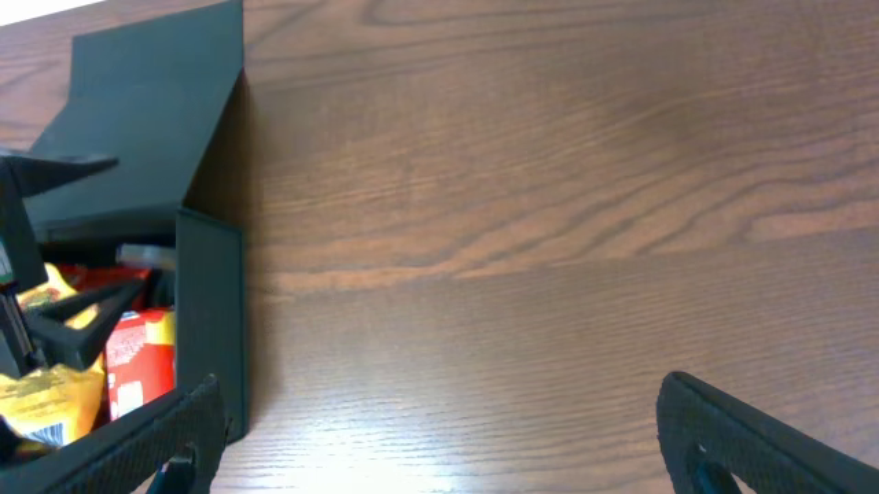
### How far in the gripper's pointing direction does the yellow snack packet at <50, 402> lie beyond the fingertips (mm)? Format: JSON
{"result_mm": 176}

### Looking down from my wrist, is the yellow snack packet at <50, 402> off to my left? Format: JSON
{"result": true}

